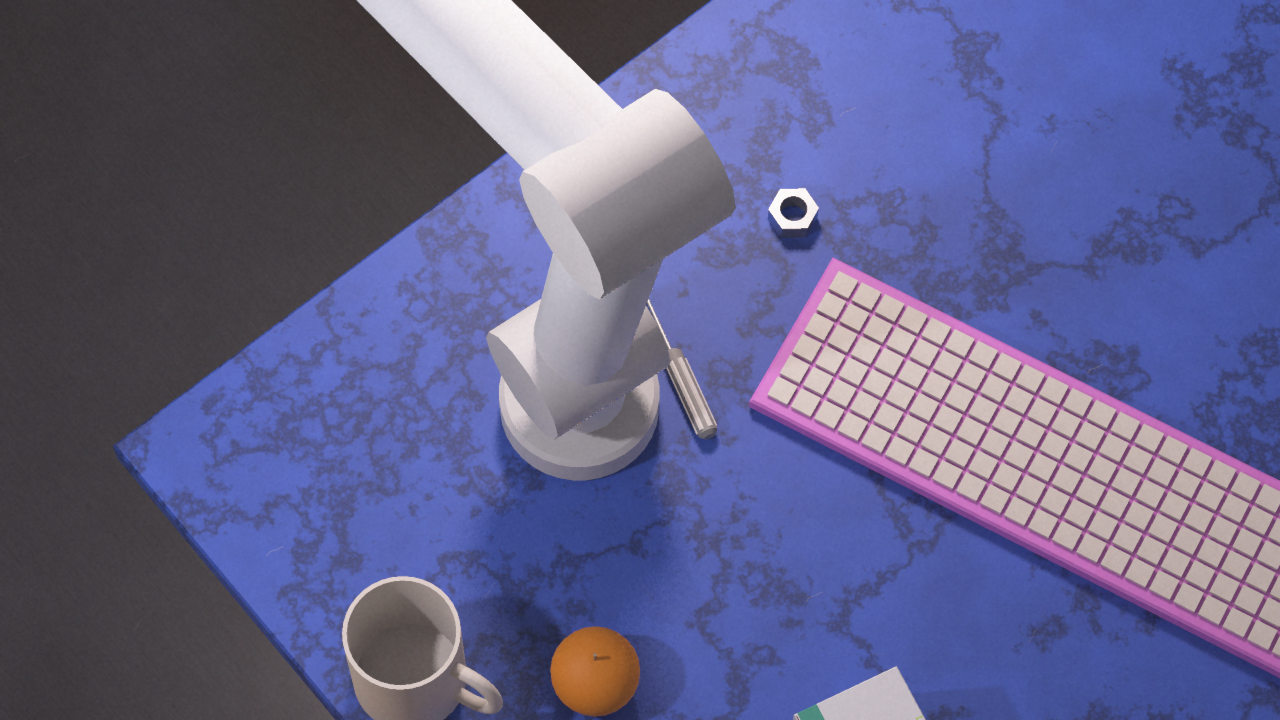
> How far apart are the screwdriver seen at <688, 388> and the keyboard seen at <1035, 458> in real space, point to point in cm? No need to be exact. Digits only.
25
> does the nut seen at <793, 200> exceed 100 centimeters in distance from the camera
yes
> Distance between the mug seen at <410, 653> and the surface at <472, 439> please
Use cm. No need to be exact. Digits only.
17
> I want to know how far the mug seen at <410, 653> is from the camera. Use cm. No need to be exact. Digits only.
235
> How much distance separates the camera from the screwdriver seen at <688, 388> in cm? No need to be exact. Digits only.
241
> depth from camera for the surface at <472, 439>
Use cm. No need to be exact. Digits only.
241
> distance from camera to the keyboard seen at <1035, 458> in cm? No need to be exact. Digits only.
239
